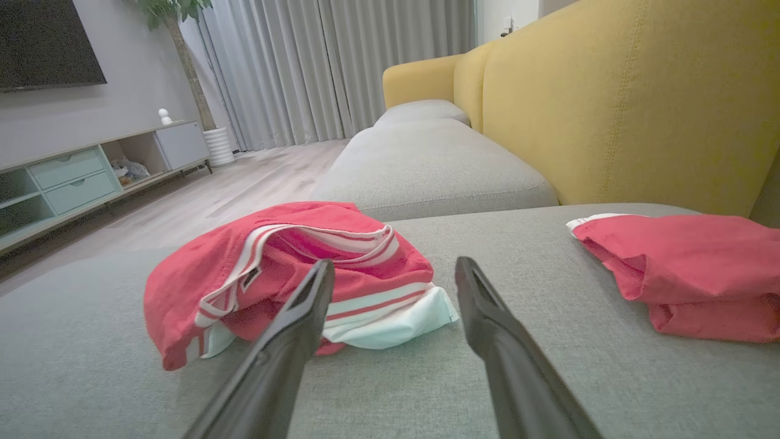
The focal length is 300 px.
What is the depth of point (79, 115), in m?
1.979
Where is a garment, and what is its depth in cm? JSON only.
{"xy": [220, 287], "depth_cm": 18.9}
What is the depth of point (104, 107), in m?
2.152
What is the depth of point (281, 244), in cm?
20.4
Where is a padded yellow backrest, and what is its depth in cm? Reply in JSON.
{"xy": [632, 87], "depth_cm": 44.4}
